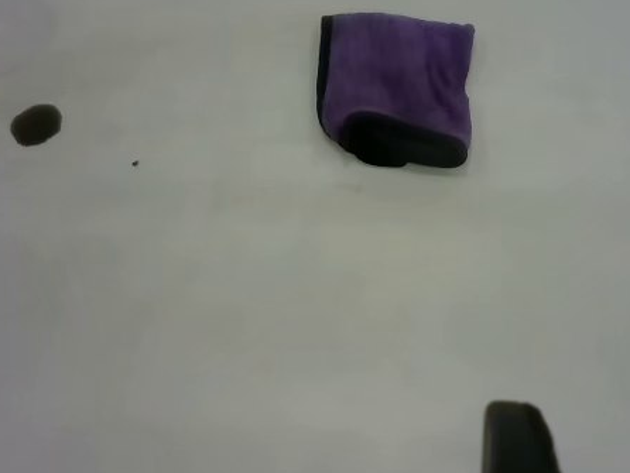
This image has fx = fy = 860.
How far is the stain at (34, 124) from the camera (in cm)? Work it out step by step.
Real size ≈ 3.5 cm
Edges: (12, 136), (59, 113)
Size in the image = √((59 − 12)² + (136 − 113)²) = 52 px
Depth = focal length × real size / size in the image = 860 × 3.5 / 52 = 57.9 cm
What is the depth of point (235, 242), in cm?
54.3
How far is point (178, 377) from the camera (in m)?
0.497
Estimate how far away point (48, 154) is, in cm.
58.3
